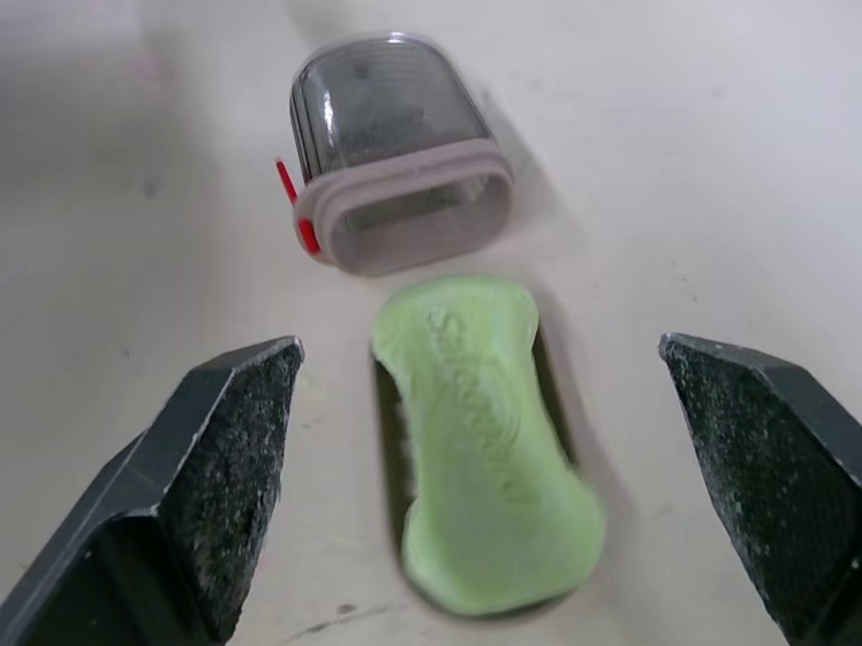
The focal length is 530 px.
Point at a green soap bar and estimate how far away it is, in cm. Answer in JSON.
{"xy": [504, 525], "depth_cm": 12.6}
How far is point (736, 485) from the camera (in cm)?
8.0
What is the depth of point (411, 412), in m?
0.149
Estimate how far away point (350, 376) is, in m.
0.170
